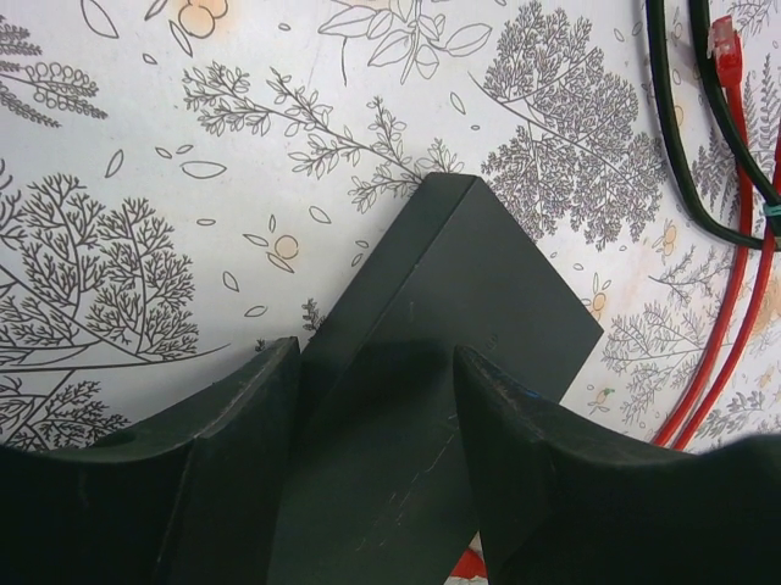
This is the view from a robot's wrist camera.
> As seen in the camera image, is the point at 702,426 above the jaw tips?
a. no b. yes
a.
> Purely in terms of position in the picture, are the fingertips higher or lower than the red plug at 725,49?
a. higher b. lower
b.
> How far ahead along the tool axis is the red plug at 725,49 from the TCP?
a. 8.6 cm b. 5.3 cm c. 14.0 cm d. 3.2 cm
c.
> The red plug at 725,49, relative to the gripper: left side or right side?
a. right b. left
a.
